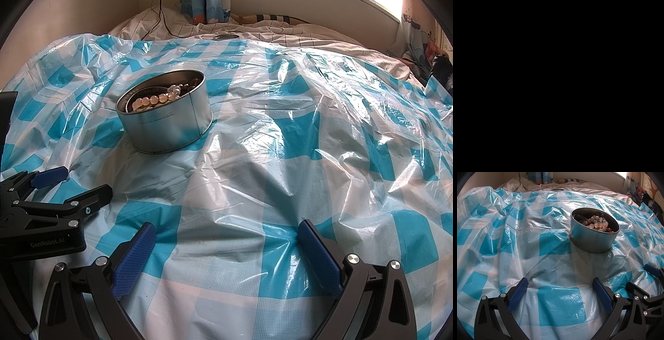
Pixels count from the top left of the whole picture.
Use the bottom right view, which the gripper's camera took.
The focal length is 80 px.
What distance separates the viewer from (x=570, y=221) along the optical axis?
0.177 m

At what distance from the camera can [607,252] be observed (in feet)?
0.427

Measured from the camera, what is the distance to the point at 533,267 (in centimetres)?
11.5

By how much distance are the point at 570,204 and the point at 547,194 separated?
0.853 feet

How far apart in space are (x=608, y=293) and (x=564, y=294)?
0.051m

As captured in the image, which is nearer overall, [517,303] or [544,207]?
[517,303]

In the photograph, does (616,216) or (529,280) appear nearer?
(529,280)

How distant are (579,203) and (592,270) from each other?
0.280 m

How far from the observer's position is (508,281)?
0.296 feet

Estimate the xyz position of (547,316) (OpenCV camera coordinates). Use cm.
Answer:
(-1.3, 6.7, 6.8)

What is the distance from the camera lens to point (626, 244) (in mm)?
139

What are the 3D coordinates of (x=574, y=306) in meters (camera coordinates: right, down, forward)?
(0.017, 0.058, 0.077)

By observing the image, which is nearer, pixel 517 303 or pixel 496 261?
pixel 517 303

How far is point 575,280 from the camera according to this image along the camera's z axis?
0.106 metres

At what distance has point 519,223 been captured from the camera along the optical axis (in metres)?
0.160

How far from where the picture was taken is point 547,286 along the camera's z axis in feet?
0.319

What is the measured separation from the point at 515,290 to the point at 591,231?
0.126 meters
